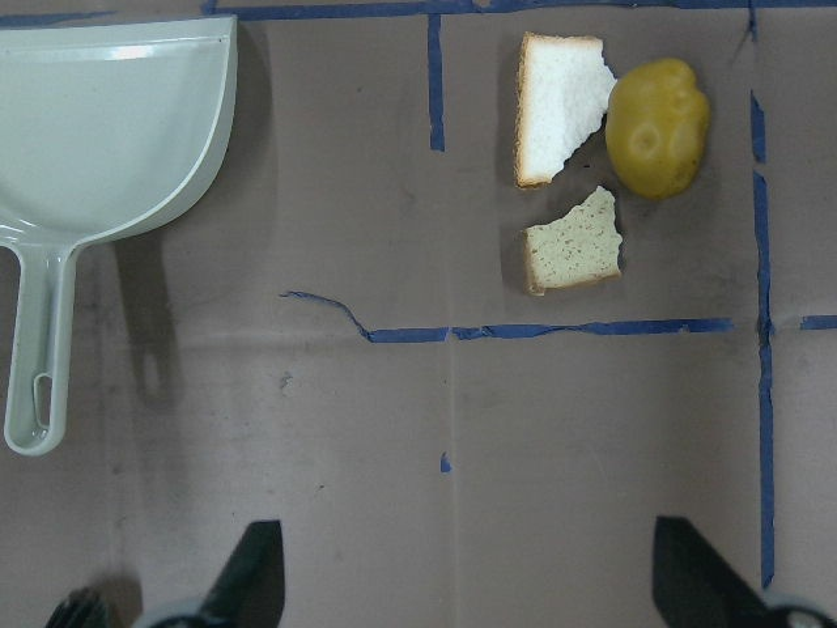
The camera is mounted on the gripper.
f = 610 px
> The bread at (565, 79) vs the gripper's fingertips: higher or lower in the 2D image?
higher
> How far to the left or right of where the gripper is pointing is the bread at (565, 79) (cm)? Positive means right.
8.9
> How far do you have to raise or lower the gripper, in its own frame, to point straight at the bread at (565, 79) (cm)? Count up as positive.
19.2
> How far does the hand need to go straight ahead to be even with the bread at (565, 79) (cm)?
29.1
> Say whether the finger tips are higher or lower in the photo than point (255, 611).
higher
